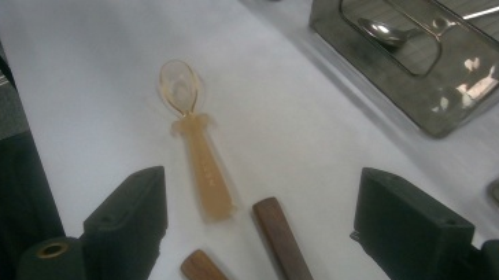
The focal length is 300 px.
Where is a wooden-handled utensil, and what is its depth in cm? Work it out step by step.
Location: (272, 220)
Opposite edges: (283, 271), (304, 261)
Span in pixels = √((304 - 283)² + (271 - 261)²) = 23 px
Actual span ≈ 1.3 cm
Distance from the camera = focal length · actual span / span in pixels = 300 · 1.3 / 23 = 17.0 cm
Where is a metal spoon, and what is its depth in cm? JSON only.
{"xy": [388, 36], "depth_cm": 19.8}
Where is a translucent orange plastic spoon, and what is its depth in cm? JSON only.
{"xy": [178, 78], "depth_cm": 24.5}
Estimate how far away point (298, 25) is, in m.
0.271
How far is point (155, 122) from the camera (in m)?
0.225
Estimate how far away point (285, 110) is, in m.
0.227
